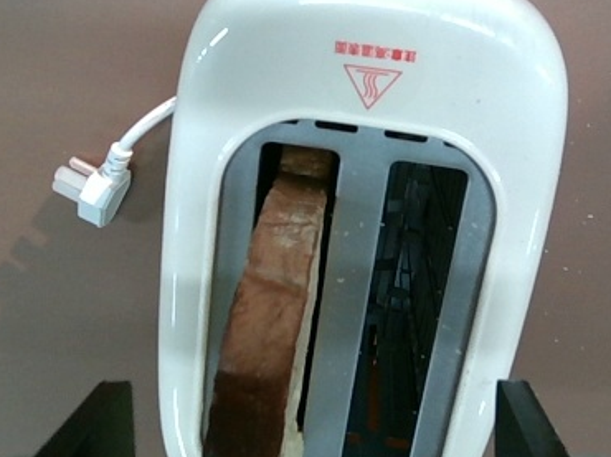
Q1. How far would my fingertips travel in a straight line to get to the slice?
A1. 21 mm

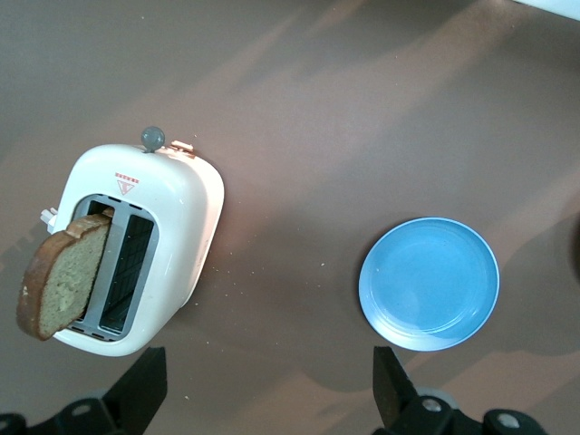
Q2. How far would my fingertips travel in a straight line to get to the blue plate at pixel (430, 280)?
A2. 415 mm

